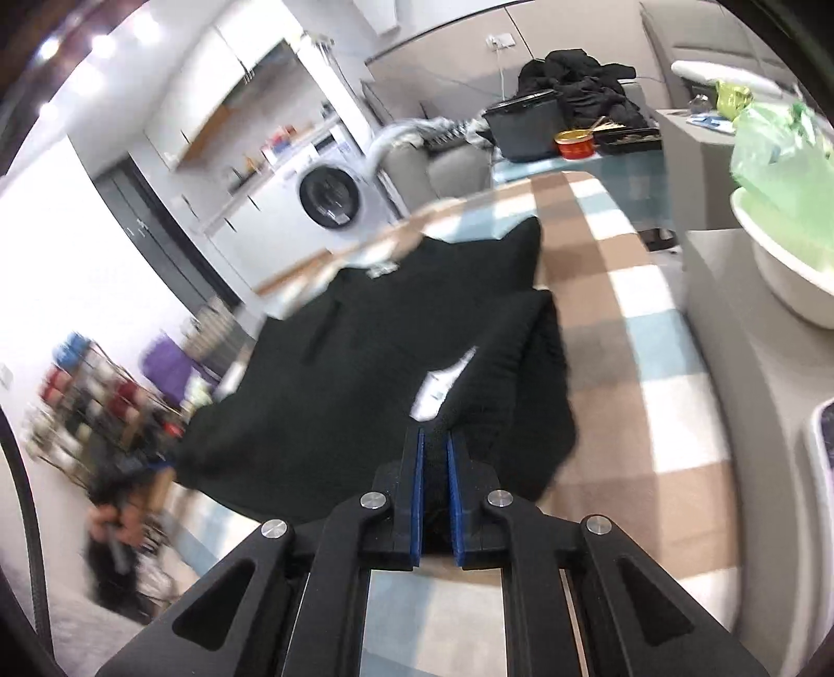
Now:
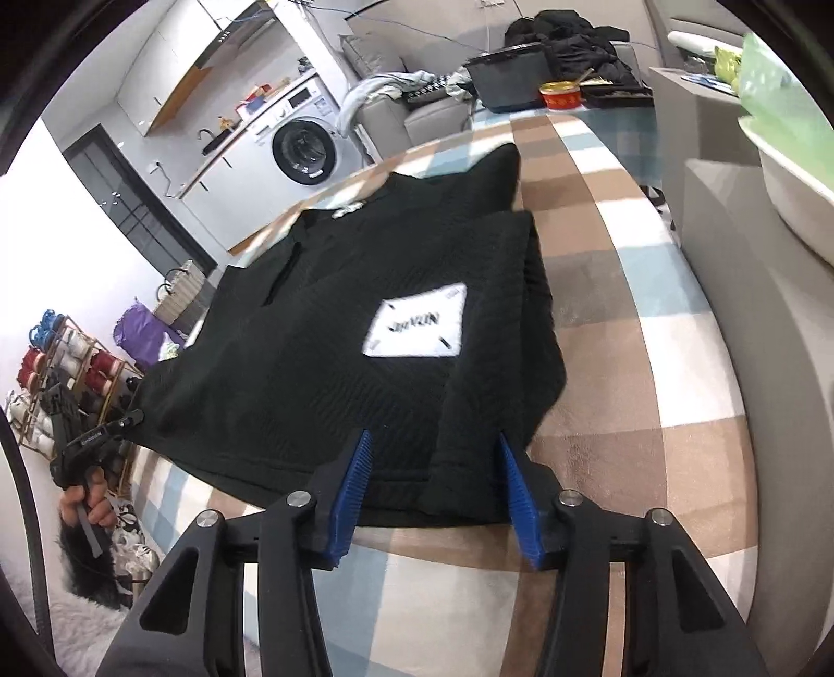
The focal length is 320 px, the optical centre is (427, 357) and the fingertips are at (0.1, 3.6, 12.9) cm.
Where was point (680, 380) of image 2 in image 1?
[674, 433]
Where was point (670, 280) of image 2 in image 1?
[671, 345]
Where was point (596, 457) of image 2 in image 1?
[602, 499]
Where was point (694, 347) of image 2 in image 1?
[687, 404]
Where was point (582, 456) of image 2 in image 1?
[591, 499]
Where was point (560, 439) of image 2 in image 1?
[574, 486]
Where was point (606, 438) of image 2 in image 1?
[611, 483]
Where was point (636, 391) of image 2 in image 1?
[636, 444]
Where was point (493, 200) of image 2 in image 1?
[518, 273]
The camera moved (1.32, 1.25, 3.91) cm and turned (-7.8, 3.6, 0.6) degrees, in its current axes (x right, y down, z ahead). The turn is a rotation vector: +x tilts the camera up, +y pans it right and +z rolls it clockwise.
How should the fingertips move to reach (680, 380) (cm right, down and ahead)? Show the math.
Match in image 1: (674, 433)
Lens distortion: too large to triangulate
Depth ≈ 12.9 cm
Right of the camera ≈ 13.3 cm
Down from the camera ≈ 1.2 cm
Offset = (right, down, depth) − fingertips = (13.3, 1.2, 12.9) − (0.1, 3.6, 12.9) = (13.2, -2.4, 0.0) cm
Between the fingers? no
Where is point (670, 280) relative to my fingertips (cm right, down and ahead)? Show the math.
Match in image 1: (671, 345)
Lens distortion: noticeable, but triangulation still works here
Corrected for the turn = (671, 345) rotated by (7.8, -3.6, -0.6) degrees = (643, 300)
Shift in x = 643 − 670 = -27 px
Pixels from centre = 643 − 427 = 216 px
Depth = (focal length × move right − pixels from centre × move ahead) / shift = (320 × 1.32 − 216 × 3.91) / (-27) = (422.4 − 844.56) / (-27) = -422.16 / (-27) = 15.6 cm
Right of the camera ≈ 15.4 cm
Down from the camera ≈ -4.9 cm
Offset = (right, down, depth) − fingertips = (15.4, -4.9, 15.6) − (0.1, 3.6, 12.9) = (15.3, -8.5, 2.7) cm
Between the fingers? no
